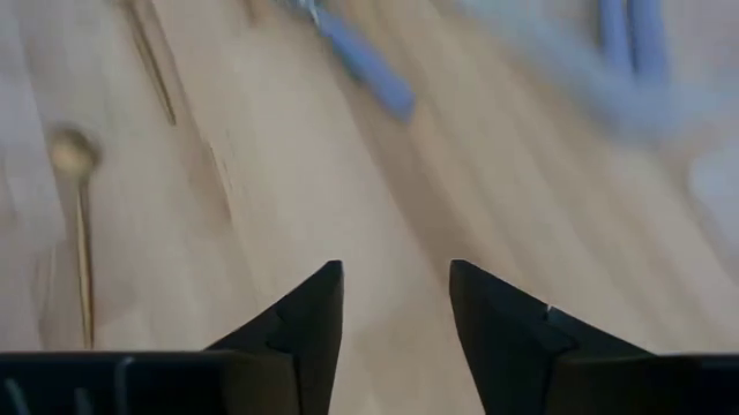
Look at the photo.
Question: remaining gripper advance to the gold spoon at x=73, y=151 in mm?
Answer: approx. 194 millimeters

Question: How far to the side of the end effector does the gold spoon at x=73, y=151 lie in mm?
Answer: left: 245 millimeters

